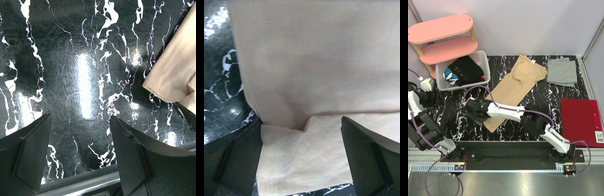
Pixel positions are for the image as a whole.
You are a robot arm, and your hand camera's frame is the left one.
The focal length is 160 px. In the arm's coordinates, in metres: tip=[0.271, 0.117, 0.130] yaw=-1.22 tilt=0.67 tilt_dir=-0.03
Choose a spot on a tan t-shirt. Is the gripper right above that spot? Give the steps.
Tan t-shirt: at (184, 69)
Going straight down, the gripper lands at: (60, 93)
Gap right in the image ≈ 0.248 m
Gap up in the image ≈ 0.038 m
Image right, in the arm's axes = (cos(yaw), sin(yaw)) = (cos(-1.22), sin(-1.22)) = (0.344, -0.939)
Image up, in the arm's axes = (-sin(yaw), cos(yaw)) = (0.939, 0.344)
Move = gap right * image right + gap up * image up = 0.248 * (0.344, -0.939) + 0.038 * (0.939, 0.344) = (0.121, -0.220) m
Goal = tip + move = (0.271, 0.117) + (0.121, -0.220) = (0.392, -0.103) m
Distance to move = sqrt(0.121^2 + (-0.220)^2) = 0.251 m
Lined up (within 0.02 m)? 0.251 >= 0.02, so no
